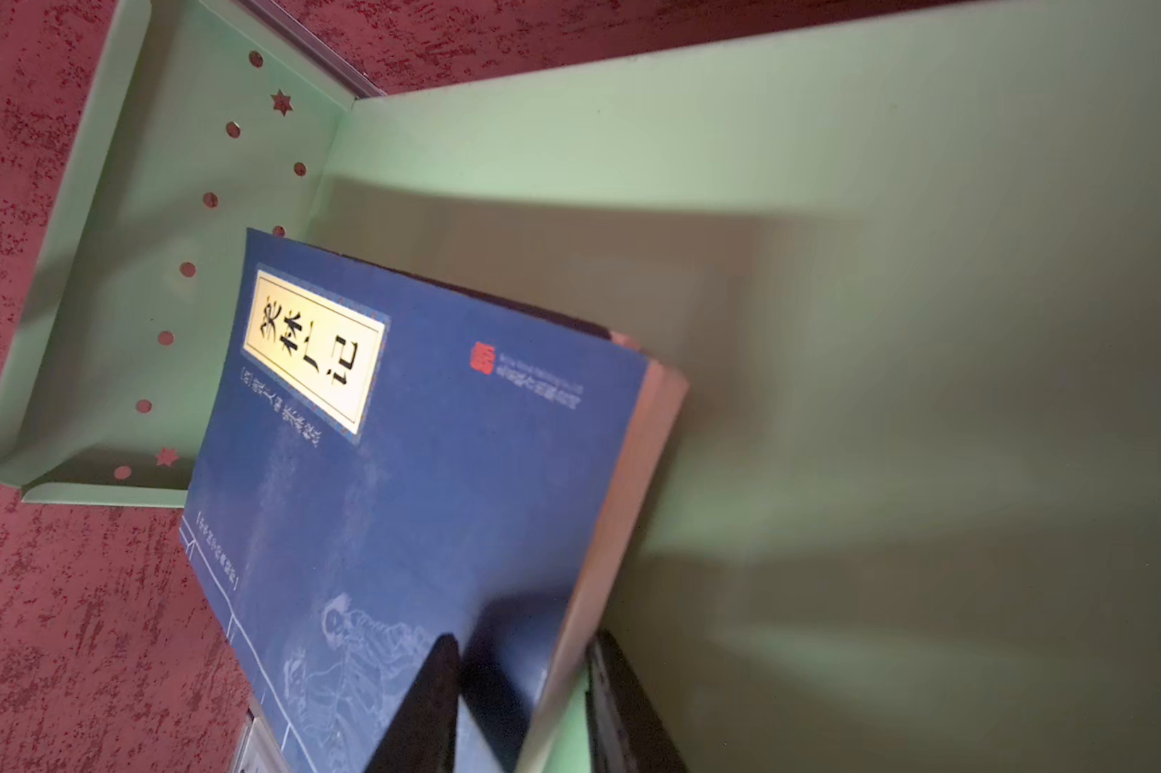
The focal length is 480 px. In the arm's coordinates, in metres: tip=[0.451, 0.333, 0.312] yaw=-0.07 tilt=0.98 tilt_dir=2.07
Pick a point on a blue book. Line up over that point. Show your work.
Blue book: at (440, 429)
Spot straight below the gripper: (518, 667)
Error right in the image ≈ -0.013 m
Error up in the image ≈ 0.045 m
Image right, in the arm's axes = (cos(yaw), sin(yaw)) = (cos(-0.07), sin(-0.07)) = (0.998, -0.070)
Image up, in the arm's axes = (-sin(yaw), cos(yaw)) = (0.070, 0.998)
Move = error right * image right + error up * image up = -0.013 * (0.998, -0.070) + 0.045 * (0.070, 0.998) = (-0.010, 0.046) m
Goal = tip + move = (0.451, 0.333) + (-0.010, 0.046) = (0.441, 0.379) m
Length of the move = sqrt((-0.010)^2 + 0.046^2) = 0.047 m
Lined up before the move (within 0.02 m)? 0.047 >= 0.02, so no
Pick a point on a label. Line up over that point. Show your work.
Label: at (318, 341)
Spot straight below the gripper: (518, 667)
Error right in the image ≈ -0.072 m
Error up in the image ≈ 0.081 m
Image right, in the arm's axes = (cos(yaw), sin(yaw)) = (cos(-0.07), sin(-0.07)) = (0.998, -0.070)
Image up, in the arm's axes = (-sin(yaw), cos(yaw)) = (0.070, 0.998)
Move = error right * image right + error up * image up = -0.072 * (0.998, -0.070) + 0.081 * (0.070, 0.998) = (-0.066, 0.086) m
Goal = tip + move = (0.451, 0.333) + (-0.066, 0.086) = (0.385, 0.419) m
Length of the move = sqrt((-0.066)^2 + 0.086^2) = 0.108 m
Lined up before the move (within 0.02 m)? 0.108 >= 0.02, so no
